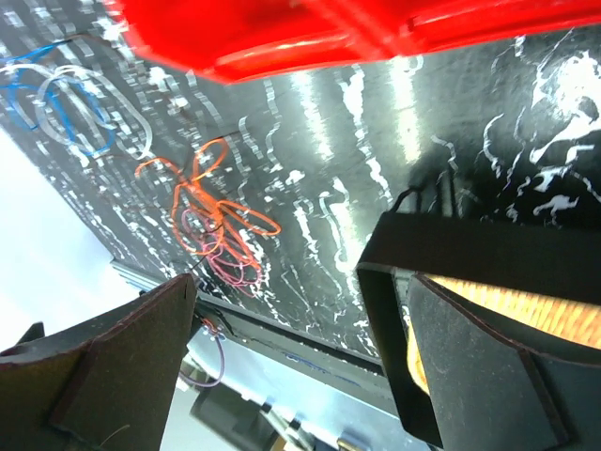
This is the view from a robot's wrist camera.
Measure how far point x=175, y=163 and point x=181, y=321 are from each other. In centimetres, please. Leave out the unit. 31.6
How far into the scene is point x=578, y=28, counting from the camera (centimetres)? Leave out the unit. 15.5
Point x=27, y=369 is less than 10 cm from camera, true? yes
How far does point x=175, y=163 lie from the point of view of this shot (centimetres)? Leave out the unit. 41.0
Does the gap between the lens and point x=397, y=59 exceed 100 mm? yes
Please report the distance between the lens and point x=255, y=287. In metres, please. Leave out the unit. 0.530
